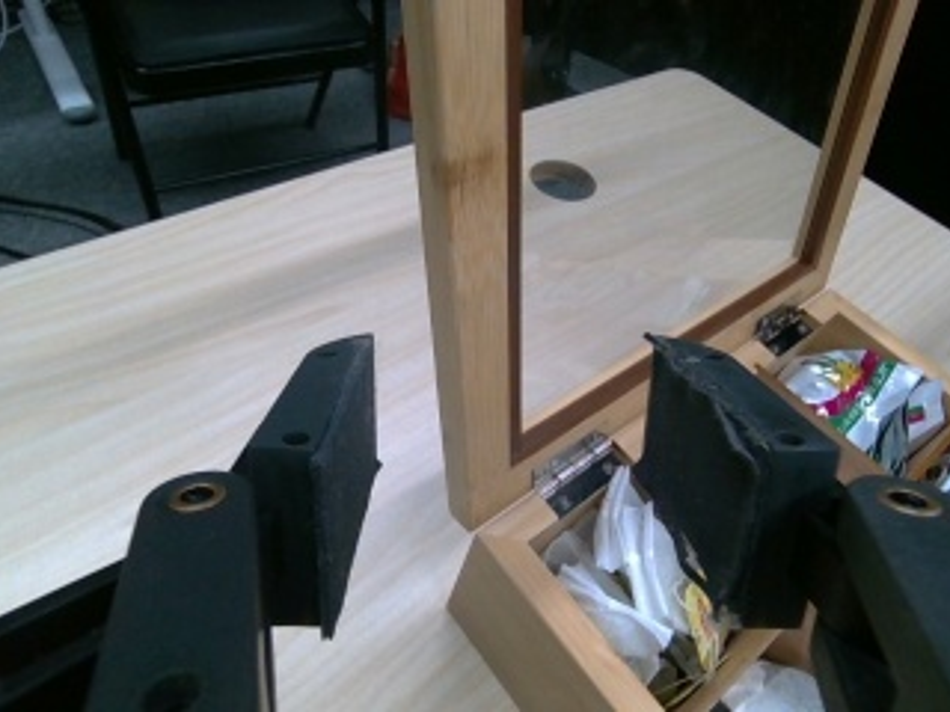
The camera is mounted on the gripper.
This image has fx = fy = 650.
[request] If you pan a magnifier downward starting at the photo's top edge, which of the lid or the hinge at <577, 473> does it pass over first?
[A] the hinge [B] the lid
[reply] B
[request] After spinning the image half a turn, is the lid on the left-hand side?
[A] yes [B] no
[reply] A
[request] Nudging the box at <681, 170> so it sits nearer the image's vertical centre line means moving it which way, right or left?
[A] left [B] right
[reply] A
